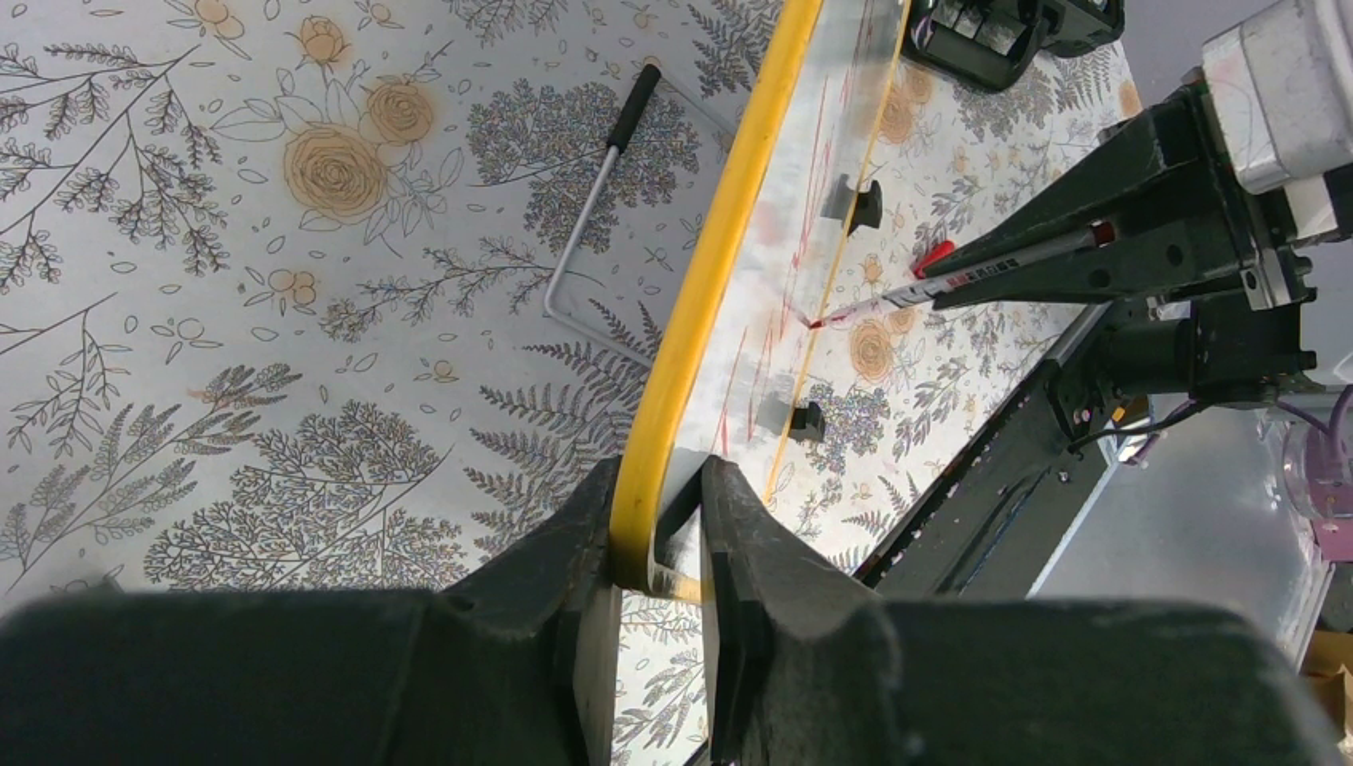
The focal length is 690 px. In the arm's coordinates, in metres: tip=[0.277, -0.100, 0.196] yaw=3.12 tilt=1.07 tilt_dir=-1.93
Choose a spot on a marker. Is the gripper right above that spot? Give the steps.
Marker: pixel (1092, 238)
Where the gripper would land: (458, 468)
Offset right in the image: about 0.201 m
Offset up in the image: about 0.091 m
Image right, in the arm's axes = (cos(yaw), sin(yaw)) = (cos(3.12), sin(3.12)) = (-1.000, 0.022)
Image up, in the arm's axes = (-sin(yaw), cos(yaw)) = (-0.022, -1.000)
Move = offset right * image right + offset up * image up = 0.201 * (-1.000, 0.022) + 0.091 * (-0.022, -1.000) = (-0.203, -0.087) m
Goal = tip + move = (0.277, -0.100) + (-0.203, -0.087) = (0.074, -0.187) m
Length of the move = sqrt((-0.203)^2 + (-0.087)^2) = 0.221 m
Lined up (within 0.02 m)? 0.221 >= 0.02, so no
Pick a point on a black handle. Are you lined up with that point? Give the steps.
Black handle: pixel (650, 75)
Where the gripper would land: (458, 468)
Offset right in the image: about 0.091 m
Offset up in the image: about 0.209 m
Image right, in the arm's axes = (cos(yaw), sin(yaw)) = (cos(3.12), sin(3.12)) = (-1.000, 0.022)
Image up, in the arm's axes = (-sin(yaw), cos(yaw)) = (-0.022, -1.000)
Move = offset right * image right + offset up * image up = 0.091 * (-1.000, 0.022) + 0.209 * (-0.022, -1.000) = (-0.096, -0.207) m
Goal = tip + move = (0.277, -0.100) + (-0.096, -0.207) = (0.181, -0.307) m
Length of the move = sqrt((-0.096)^2 + (-0.207)^2) = 0.228 m
Lined up (within 0.02 m)? 0.228 >= 0.02, so no
